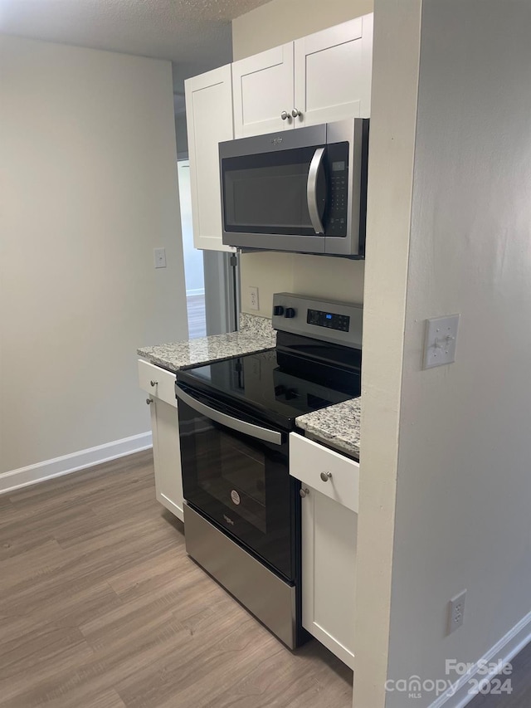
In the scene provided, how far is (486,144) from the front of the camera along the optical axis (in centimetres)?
122

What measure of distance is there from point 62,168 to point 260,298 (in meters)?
1.35

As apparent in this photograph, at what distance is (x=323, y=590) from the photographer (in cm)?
172

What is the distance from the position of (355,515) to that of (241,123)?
1.59m

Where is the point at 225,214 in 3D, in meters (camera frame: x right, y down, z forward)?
(-0.17, -0.58, 2.19)

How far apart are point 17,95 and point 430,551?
285cm

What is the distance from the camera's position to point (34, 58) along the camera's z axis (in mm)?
2734

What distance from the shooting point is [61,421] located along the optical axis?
3.19m

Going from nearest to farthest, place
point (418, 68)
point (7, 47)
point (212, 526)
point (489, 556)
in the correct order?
point (418, 68)
point (489, 556)
point (212, 526)
point (7, 47)

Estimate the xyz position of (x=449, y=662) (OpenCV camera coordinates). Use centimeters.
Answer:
(56, 94, 160)

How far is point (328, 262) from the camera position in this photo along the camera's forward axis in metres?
2.29

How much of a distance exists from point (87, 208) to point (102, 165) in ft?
0.89

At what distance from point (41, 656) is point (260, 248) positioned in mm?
1704

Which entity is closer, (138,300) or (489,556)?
(489,556)

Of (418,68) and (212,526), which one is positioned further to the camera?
(212,526)

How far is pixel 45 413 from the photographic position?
3113 millimetres

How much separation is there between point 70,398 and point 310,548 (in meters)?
2.01

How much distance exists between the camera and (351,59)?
5.52ft

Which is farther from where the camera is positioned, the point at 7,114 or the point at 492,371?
the point at 7,114

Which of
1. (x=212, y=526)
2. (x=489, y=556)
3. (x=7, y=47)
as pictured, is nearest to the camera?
(x=489, y=556)

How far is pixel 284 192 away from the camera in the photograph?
1882 mm

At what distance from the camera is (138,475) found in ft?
10.5

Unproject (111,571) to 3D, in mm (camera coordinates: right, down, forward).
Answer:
(-688, 971, 2355)
